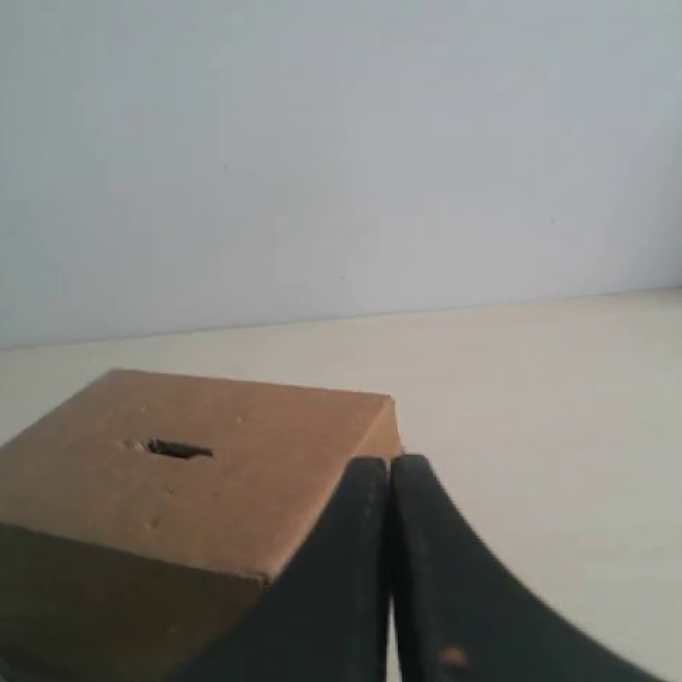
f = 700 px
Determine if the end effector, advanced 8 centimetres along its pointing direction, would still be short of the box at column 118, row 533. Return a boolean.
=> true
how far is the box at column 118, row 533 off the gripper centerline, left or right?
=> 10.8 centimetres to the left
